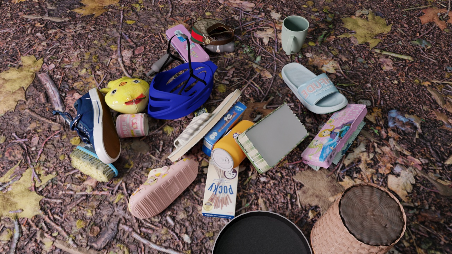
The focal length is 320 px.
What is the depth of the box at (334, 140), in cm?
89.5
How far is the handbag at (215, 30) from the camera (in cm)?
110.6
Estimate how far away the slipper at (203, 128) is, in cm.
87.5
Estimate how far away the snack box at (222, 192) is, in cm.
83.0
